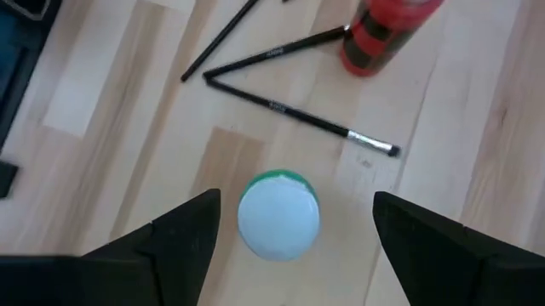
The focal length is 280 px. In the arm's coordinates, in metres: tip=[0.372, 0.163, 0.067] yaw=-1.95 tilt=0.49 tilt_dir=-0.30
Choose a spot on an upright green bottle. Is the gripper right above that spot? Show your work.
Upright green bottle: pixel (278, 213)
Spot straight below the gripper: (299, 201)
Error right in the image ≈ -0.007 m
Error up in the image ≈ -0.003 m
Image right, in the arm's axes = (cos(yaw), sin(yaw)) = (cos(-1.95), sin(-1.95)) = (-0.370, -0.929)
Image up, in the arm's axes = (-sin(yaw), cos(yaw)) = (0.929, -0.370)
Move = error right · image right + error up · image up = -0.007 · (-0.370, -0.929) + (-0.003) · (0.929, -0.370) = (0.000, 0.008) m
Goal = tip + move = (0.372, 0.163) + (0.000, 0.008) = (0.372, 0.171) m
Distance to move = √(0.000² + 0.008²) = 0.008 m
Lined up (within 0.02 m)? 0.008 < 0.02, so yes
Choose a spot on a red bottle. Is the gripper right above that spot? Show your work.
Red bottle: pixel (383, 34)
Spot straight below the gripper: (299, 201)
Error right in the image ≈ 0.046 m
Error up in the image ≈ 0.083 m
Image right, in the arm's axes = (cos(yaw), sin(yaw)) = (cos(-1.95), sin(-1.95)) = (-0.370, -0.929)
Image up, in the arm's axes = (-sin(yaw), cos(yaw)) = (0.929, -0.370)
Move = error right · image right + error up · image up = 0.046 · (-0.370, -0.929) + 0.083 · (0.929, -0.370) = (0.060, -0.073) m
Goal = tip + move = (0.372, 0.163) + (0.060, -0.073) = (0.432, 0.090) m
Distance to move = √(0.060² + (-0.073)²) = 0.094 m
Lined up (within 0.02 m)? 0.094 ≥ 0.02, so no
